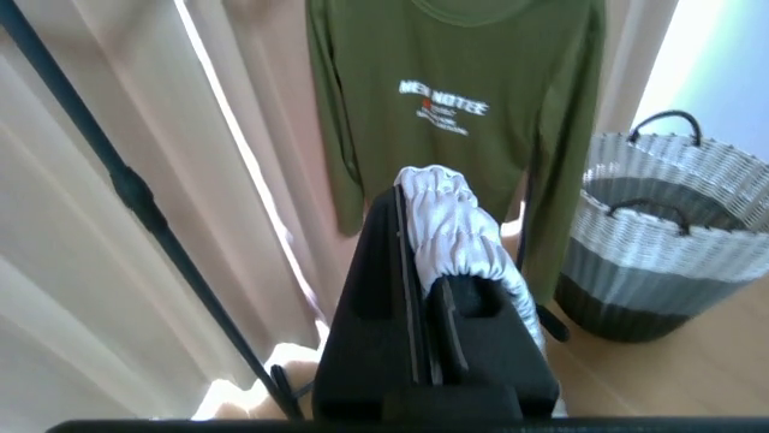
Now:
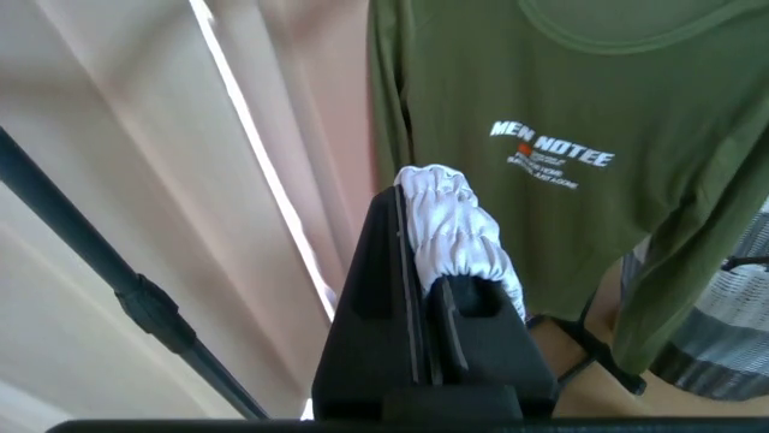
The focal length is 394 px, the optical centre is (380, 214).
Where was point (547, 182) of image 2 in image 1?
[446, 130]
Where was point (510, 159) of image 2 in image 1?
[418, 113]
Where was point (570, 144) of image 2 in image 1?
[454, 97]
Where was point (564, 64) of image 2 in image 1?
[440, 35]
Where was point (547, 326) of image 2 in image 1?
hidden
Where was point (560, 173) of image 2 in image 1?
[454, 122]
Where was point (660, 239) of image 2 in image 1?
[534, 174]
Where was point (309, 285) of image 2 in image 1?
[270, 226]
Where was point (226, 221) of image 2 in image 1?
[199, 164]
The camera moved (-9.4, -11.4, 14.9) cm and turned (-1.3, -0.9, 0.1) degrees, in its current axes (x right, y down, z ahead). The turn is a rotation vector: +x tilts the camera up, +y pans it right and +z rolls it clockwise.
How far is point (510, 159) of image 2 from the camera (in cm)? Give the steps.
Same point in image 1: (418, 113)
Lens distortion: small
Without the rotation = (418, 113) rotated by (1.3, 0.9, -0.1) degrees = (424, 103)
Parallax in x = 424 - 510 = -86 px
Pixels from centre = 424 - 380 = 44 px
Depth = (focal length * move right - pixels from centre * move ahead) / parallax = (394 * (-9.4) - 44 * 14.9) / (-86) = (-3703.6 - 655.6) / (-86) = -4359.2 / (-86) = 50.7 cm
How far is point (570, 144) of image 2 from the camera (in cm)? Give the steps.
Same point in image 1: (454, 97)
Lens distortion: small
Without the rotation = (454, 97) rotated by (1.3, 0.9, -0.1) degrees = (461, 87)
Parallax in x = 461 - 570 = -109 px
Pixels from centre = 461 - 380 = 81 px
Depth = (focal length * move right - pixels from centre * move ahead) / parallax = (394 * (-9.4) - 81 * 14.9) / (-109) = (-3703.6 - 1206.9) / (-109) = -4910.5 / (-109) = 45.1 cm
